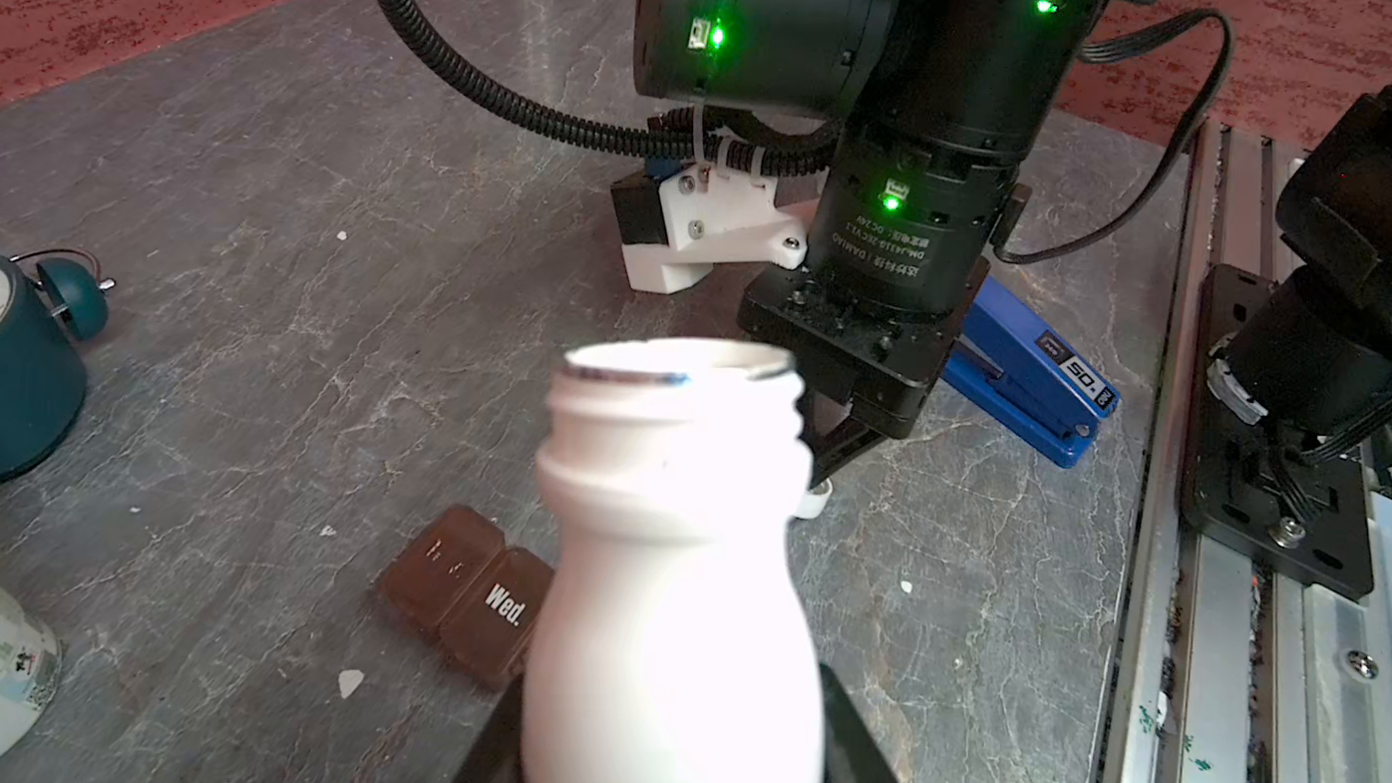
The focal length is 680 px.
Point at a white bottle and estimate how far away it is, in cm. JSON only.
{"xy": [673, 698], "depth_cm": 6.3}
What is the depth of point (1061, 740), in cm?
24.4
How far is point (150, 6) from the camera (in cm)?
53.2
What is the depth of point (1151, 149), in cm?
52.8
